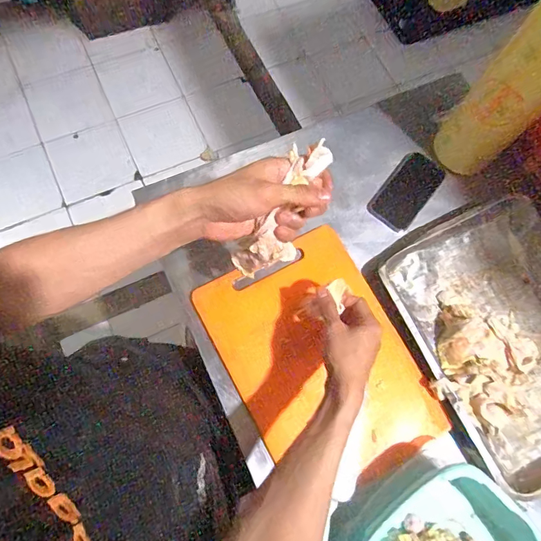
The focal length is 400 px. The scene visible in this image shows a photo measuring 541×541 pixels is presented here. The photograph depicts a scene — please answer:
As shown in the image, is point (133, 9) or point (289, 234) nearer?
point (289, 234)

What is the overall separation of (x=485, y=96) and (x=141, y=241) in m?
0.547

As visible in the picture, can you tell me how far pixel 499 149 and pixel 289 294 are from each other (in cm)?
41.1

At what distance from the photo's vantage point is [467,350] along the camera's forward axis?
1.903ft

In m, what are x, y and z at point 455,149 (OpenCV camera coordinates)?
(0.307, -0.201, 0.664)

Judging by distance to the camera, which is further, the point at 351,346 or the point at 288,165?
the point at 351,346

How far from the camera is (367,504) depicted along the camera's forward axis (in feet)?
1.684

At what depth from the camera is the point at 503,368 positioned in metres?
0.580

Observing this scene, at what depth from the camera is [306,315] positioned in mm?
594

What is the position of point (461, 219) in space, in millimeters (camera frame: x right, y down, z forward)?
(297, -79, 622)

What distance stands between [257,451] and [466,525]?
285mm

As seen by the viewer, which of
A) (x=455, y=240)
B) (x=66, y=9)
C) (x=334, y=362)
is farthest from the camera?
(x=66, y=9)

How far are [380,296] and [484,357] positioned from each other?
0.170 m

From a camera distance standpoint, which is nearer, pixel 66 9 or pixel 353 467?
pixel 353 467

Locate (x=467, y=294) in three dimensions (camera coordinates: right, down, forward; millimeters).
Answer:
(314, 39, 637)

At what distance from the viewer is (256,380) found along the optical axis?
22.76 inches

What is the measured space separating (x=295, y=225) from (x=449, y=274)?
349mm

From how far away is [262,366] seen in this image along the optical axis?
58.5cm

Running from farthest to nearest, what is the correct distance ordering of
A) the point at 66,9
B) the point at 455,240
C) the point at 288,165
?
the point at 66,9 > the point at 455,240 > the point at 288,165

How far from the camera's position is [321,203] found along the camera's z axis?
0.388m

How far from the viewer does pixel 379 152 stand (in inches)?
27.58

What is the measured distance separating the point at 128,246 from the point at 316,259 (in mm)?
315

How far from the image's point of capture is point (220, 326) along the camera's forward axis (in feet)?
1.967
